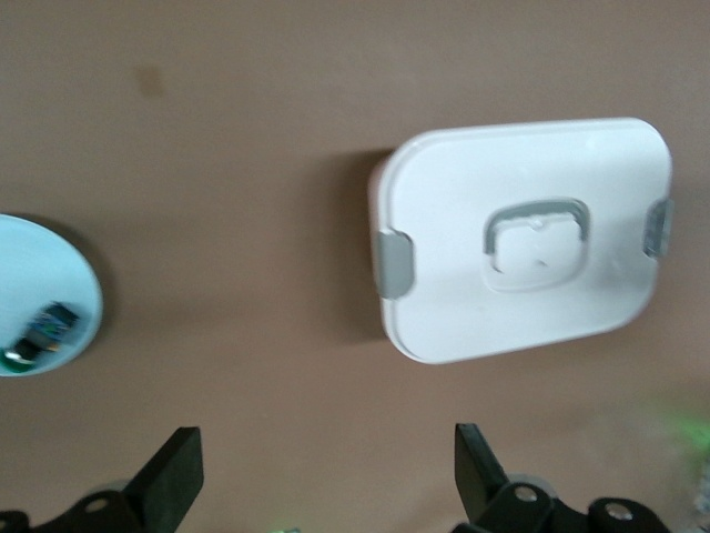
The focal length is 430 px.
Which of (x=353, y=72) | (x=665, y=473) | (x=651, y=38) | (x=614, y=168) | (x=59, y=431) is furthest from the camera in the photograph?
(x=665, y=473)

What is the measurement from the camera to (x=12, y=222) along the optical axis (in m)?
0.45

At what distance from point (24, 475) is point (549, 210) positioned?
0.71 meters

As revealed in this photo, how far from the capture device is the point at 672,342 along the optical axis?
2.470 ft

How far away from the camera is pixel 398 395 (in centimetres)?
64.3

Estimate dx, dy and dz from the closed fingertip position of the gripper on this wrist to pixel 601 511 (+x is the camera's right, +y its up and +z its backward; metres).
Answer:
(0.065, 0.008, 0.068)

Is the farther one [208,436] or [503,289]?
[208,436]

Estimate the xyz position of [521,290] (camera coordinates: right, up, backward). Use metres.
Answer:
(0.176, -0.020, -0.462)

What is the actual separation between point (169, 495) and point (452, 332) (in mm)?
366

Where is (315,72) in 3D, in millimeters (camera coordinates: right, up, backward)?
(-49, 229, -493)

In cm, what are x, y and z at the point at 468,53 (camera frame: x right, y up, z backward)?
(13.6, 26.9, -52.9)

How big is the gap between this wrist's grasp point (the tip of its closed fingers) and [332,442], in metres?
0.51

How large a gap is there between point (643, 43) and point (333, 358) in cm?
60.5

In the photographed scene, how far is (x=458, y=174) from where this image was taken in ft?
1.34

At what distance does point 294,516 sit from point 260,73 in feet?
2.06

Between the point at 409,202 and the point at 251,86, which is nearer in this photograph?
the point at 409,202

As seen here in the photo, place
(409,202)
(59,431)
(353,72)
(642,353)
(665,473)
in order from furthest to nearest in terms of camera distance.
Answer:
(665,473) → (642,353) → (59,431) → (353,72) → (409,202)

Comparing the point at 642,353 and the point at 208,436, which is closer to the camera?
the point at 208,436

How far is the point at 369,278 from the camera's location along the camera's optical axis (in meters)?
0.58

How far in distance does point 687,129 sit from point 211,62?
67.3 cm

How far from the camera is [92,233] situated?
483 millimetres

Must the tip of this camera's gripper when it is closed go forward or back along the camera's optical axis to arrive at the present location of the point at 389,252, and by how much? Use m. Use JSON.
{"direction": "forward", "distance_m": 0.248}

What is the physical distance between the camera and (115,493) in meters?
0.11

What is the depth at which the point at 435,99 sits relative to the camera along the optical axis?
534mm

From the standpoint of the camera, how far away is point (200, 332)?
1.784 feet

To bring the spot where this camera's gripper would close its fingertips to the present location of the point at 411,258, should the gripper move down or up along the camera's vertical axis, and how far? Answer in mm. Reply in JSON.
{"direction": "up", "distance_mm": 75}

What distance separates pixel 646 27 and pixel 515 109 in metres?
0.22
